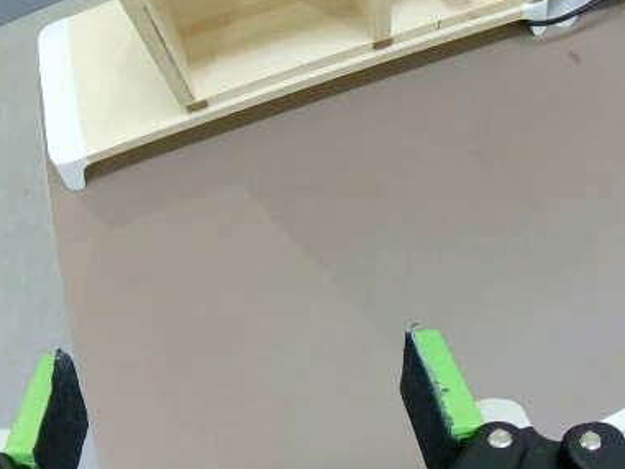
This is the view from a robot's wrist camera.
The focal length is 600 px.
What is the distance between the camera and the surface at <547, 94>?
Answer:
59.5 centimeters
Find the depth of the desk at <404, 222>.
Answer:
56.9 centimeters
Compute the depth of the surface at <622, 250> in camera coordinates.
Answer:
54.0 centimeters
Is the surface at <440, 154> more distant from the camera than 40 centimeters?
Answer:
Yes
